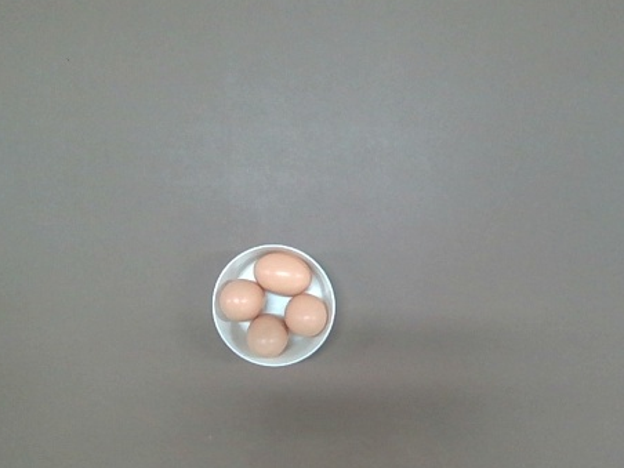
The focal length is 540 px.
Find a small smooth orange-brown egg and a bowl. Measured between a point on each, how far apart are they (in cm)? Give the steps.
Small smooth orange-brown egg: at (307, 311), depth: about 51.7 cm
Bowl: at (301, 348), depth: about 53.2 cm
Offset in the image plane: about 3.8 cm
Depth offset = 53.2 - 51.7 = 1.5 cm
Total distance = sqrt(offset in the image plane^2 + depth offset^2) = sqrt(3.8^2 + 1.5^2) = 4.1 cm
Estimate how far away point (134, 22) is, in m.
0.531
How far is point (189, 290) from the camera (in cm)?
56.4
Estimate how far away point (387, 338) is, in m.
0.567
